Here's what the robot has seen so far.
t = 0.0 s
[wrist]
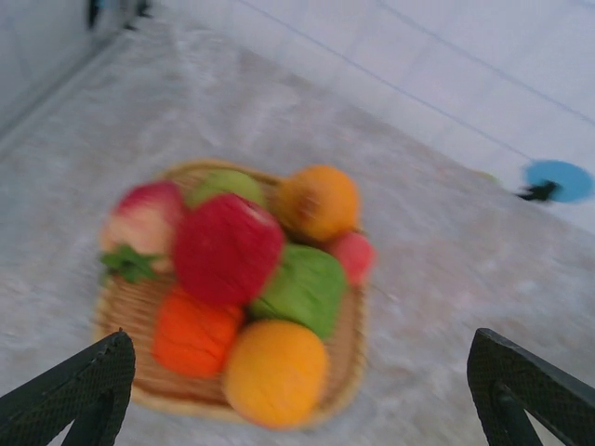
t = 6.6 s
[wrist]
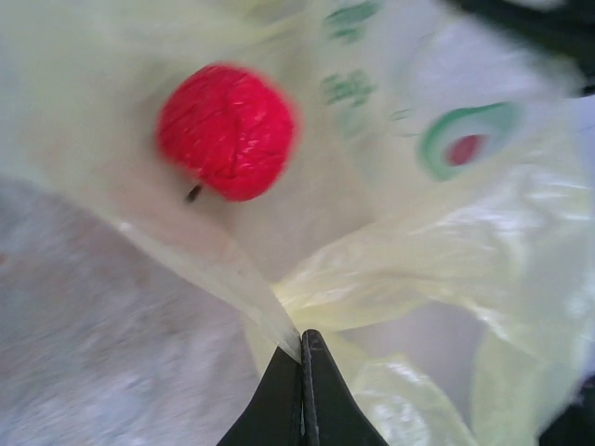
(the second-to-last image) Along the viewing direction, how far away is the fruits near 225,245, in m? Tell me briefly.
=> From the lens, the fruits near 225,245 is about 0.194 metres away.
